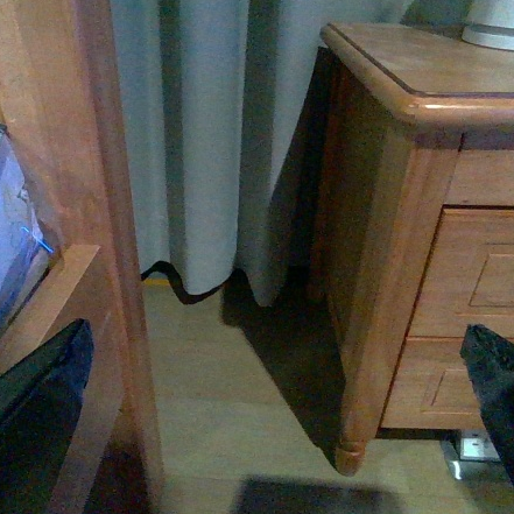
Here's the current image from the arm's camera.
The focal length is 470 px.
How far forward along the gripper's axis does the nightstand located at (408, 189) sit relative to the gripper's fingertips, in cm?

25.8

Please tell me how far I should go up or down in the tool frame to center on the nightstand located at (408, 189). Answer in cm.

down by 7.7

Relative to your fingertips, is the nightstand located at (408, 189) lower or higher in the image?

Higher.

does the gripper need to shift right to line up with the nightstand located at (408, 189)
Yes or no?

Yes.

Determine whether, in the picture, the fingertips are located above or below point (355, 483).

Above.

